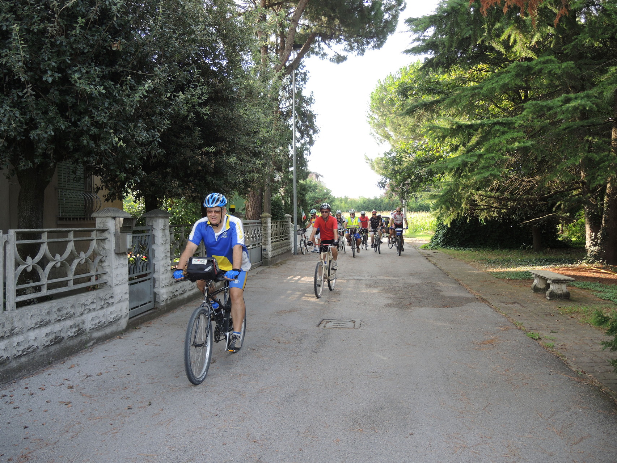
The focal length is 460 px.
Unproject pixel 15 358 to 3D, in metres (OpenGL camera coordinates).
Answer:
(-3.07, -1.33, -4.82)

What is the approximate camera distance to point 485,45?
1411cm

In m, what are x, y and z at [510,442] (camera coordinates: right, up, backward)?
(1.50, -1.57, -3.43)

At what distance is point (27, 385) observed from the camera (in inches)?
184

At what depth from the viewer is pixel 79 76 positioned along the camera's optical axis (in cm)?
618

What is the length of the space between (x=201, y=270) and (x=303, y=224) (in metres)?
26.5

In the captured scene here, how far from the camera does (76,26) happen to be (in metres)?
6.21

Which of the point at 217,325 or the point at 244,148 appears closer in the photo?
the point at 217,325

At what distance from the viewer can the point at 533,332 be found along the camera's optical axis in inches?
263

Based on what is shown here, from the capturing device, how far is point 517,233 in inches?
895

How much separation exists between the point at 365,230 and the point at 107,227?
17.5 m

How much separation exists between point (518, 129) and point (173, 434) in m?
10.0

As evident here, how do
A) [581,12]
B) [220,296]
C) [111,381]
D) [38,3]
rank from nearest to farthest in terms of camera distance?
[111,381] → [38,3] → [220,296] → [581,12]

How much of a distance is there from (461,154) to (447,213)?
2135mm

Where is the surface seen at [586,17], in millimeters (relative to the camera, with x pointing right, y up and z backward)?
(6798, 5224, -11269)

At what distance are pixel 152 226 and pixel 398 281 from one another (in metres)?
6.77

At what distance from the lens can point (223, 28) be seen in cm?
930

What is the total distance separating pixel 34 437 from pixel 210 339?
1.83 meters

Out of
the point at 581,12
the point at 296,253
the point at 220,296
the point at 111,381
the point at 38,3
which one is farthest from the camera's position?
the point at 296,253

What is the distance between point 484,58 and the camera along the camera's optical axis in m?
14.4

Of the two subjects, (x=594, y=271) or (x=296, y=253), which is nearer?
(x=594, y=271)

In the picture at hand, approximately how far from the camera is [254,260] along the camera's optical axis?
52.0 feet
